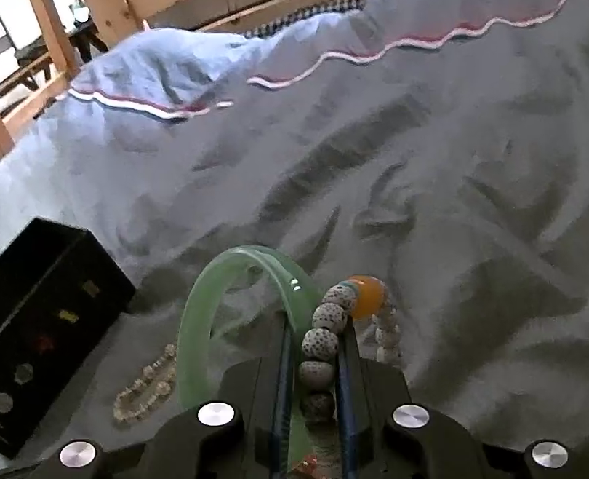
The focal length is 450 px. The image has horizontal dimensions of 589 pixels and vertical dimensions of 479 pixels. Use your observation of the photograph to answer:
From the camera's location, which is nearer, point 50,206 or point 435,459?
point 435,459

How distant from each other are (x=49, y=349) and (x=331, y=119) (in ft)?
0.932

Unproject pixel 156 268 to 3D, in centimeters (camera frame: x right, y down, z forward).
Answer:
(-10.2, 2.2, 32.1)

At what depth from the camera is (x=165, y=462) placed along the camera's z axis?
6.5 centimetres

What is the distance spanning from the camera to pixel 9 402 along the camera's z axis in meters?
0.252

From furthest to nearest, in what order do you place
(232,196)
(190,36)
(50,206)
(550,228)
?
(190,36) → (50,206) → (232,196) → (550,228)

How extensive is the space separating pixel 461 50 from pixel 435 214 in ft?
0.747

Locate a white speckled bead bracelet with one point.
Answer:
(319,355)

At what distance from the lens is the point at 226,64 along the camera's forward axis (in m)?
0.575

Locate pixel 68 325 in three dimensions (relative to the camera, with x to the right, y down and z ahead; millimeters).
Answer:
(-162, 62, 290)

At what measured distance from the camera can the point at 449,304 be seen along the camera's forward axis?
19.3 centimetres

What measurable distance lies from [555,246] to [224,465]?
17.5cm

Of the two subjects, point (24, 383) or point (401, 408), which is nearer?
point (401, 408)

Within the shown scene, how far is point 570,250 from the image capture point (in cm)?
17.4

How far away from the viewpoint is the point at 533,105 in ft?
0.818

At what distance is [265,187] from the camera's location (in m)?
0.320

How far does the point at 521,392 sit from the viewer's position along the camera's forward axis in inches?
6.15

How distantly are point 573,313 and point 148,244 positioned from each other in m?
0.308
